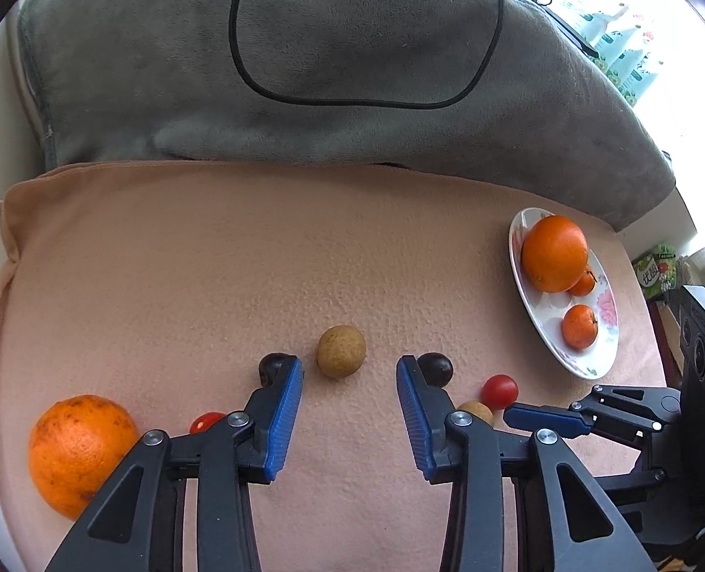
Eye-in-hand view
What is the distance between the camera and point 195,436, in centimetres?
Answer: 6.9 centimetres.
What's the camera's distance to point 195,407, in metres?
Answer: 0.135 metres.
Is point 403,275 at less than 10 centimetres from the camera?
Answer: No.
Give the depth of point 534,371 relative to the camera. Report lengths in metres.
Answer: 0.202 metres.
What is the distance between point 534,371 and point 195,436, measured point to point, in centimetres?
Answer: 23.9 centimetres.
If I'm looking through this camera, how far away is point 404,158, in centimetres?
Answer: 21.7 centimetres.
